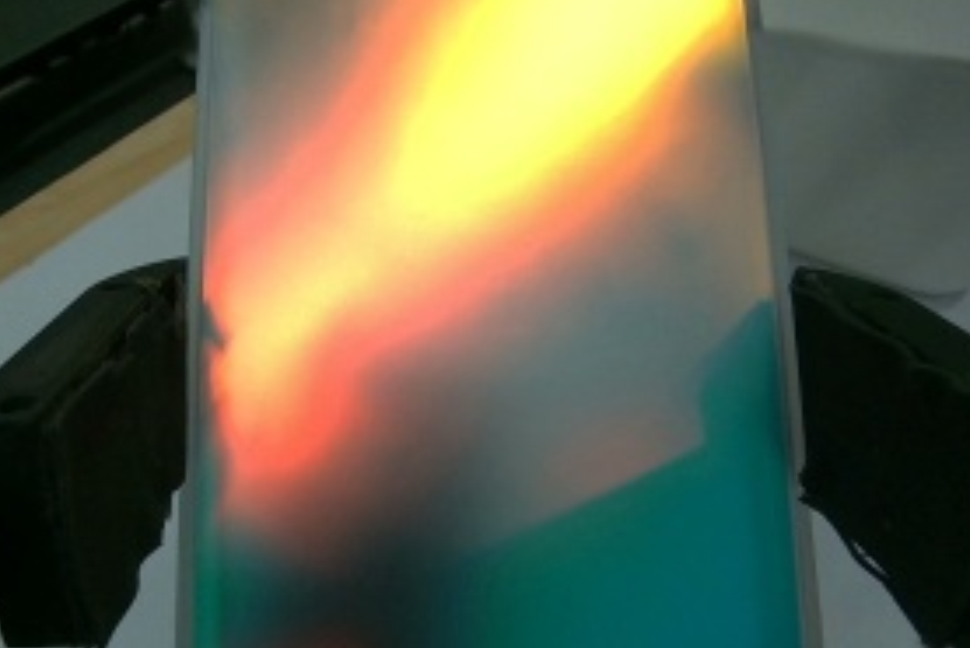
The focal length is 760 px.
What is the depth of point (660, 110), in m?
0.09
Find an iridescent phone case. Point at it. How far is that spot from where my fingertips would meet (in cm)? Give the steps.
Where the fingertips would meet: at (481, 334), depth: about 11.4 cm
Iridescent phone case: at (492, 523), depth: about 8.1 cm
Forward = object depth - fingertip depth = 8.1 - 11.4 = -3.3 cm
Right of the fingertips: about -0.2 cm
Down from the fingertips: about 1.8 cm
Total distance = sqrt(forward^2 + right^2 + down^2) = sqrt((-3.3)^2 + (-0.2)^2 + 1.8^2) = 3.8 cm
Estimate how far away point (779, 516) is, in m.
0.08
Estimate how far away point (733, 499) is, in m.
0.08
